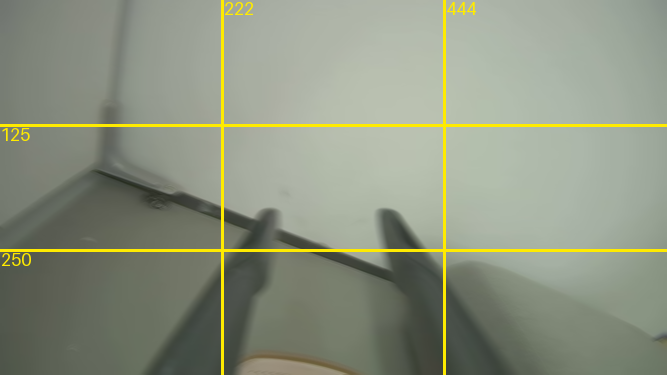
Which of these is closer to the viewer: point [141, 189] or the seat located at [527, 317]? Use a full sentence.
In this photo, of point [141, 189] and the seat located at [527, 317], the one closer to the camera is the seat located at [527, 317].
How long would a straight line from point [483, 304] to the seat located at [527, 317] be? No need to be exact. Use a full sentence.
Taking depth into account, point [483, 304] and the seat located at [527, 317] are 86 mm apart.
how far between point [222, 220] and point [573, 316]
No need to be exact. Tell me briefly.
The 3D distance between point [222, 220] and point [573, 316] comes to 1008 mm.
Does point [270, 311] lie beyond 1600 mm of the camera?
no
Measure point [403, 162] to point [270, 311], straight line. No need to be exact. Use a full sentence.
A string stretched from point [403, 162] to point [270, 311] would measure 546 mm.
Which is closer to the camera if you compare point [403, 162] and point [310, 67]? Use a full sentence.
Of point [403, 162] and point [310, 67], the one in front from the camera's view is point [310, 67].
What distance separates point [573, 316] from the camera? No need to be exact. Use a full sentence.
From the viewpoint of this photo, point [573, 316] is 604 mm away.
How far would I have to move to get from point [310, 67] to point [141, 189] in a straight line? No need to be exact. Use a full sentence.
In the real scene, point [310, 67] and point [141, 189] are separated by 604 mm, point to point.
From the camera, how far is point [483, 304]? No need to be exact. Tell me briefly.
Point [483, 304] has a depth from the camera of 576 mm.
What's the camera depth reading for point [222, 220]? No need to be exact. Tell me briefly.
Point [222, 220] lies at roughly 811 mm from the camera.
